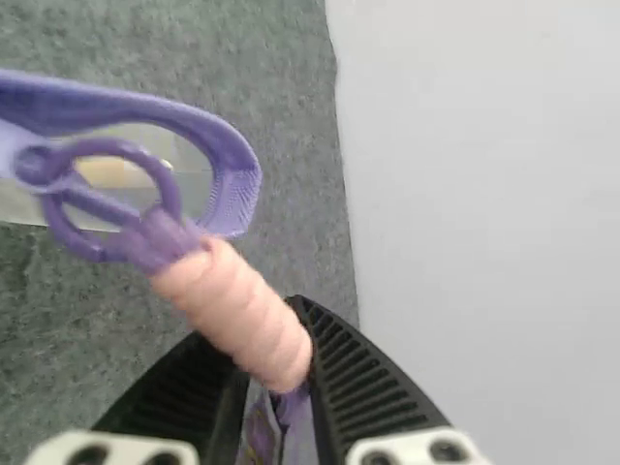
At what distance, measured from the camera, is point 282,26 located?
429 millimetres

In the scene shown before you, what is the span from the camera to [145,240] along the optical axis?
0.079 metres

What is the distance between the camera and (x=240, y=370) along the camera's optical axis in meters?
0.097

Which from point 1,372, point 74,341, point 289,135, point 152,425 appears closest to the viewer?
point 152,425

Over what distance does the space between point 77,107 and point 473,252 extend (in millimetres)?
367

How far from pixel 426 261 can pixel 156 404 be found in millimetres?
377

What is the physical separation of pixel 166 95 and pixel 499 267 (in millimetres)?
313

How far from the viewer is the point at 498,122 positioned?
1.224ft

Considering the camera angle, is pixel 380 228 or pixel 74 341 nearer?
pixel 74 341

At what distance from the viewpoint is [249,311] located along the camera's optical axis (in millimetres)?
88

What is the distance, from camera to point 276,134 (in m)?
0.419

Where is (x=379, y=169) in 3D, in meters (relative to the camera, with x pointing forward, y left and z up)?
(0.456, -0.062, 0.067)

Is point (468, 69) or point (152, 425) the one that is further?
point (468, 69)

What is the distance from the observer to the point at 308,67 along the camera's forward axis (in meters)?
0.452

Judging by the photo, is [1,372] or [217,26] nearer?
[1,372]

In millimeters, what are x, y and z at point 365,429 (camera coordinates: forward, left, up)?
(80, -8, -36)

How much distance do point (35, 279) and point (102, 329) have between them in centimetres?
5.4

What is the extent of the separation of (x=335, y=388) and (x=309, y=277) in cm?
35.0

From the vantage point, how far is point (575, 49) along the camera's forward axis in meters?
0.329

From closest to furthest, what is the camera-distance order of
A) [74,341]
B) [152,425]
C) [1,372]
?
[152,425], [1,372], [74,341]

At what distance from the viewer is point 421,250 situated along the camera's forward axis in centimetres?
43.5

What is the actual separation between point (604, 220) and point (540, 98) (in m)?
0.107

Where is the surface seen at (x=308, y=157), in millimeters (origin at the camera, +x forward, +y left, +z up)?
(448, 11, 78)
